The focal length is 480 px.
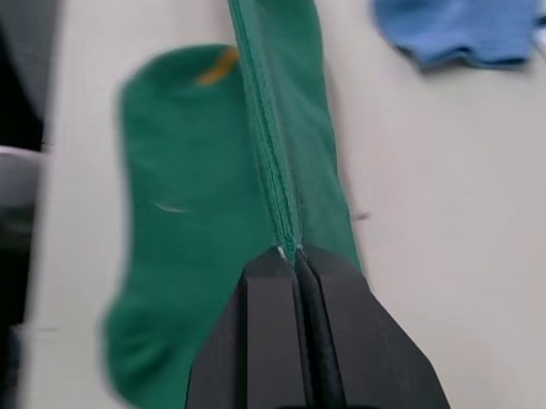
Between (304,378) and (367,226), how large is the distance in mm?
170

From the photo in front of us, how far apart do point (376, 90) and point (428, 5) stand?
0.064 m

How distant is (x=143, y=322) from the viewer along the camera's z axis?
8.42 inches

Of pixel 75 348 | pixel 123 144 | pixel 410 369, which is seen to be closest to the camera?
pixel 410 369

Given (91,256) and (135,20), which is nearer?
(91,256)

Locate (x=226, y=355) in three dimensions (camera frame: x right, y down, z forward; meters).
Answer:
(-0.006, 0.021, 0.066)

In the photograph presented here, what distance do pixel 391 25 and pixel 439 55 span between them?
3.5cm

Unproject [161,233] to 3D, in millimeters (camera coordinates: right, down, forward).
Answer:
(-54, 15, 231)

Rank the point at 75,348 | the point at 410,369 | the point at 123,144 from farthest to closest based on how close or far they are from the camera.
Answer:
the point at 123,144 → the point at 75,348 → the point at 410,369

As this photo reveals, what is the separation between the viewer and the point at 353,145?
246 millimetres

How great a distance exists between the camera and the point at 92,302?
223 mm

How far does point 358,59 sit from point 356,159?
0.065 metres

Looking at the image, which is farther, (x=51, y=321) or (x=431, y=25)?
(x=431, y=25)

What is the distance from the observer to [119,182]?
250 mm

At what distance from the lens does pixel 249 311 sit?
0.228 feet

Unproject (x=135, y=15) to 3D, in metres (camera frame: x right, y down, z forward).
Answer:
(-0.087, -0.120, 0.301)

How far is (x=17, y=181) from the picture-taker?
40.8cm

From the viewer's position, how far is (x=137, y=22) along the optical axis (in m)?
0.298

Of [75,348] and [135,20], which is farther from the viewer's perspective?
[135,20]

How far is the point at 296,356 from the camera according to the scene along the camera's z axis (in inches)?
2.48

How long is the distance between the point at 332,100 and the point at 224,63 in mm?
67

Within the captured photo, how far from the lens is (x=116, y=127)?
266mm

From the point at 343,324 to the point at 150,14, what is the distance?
0.930 ft
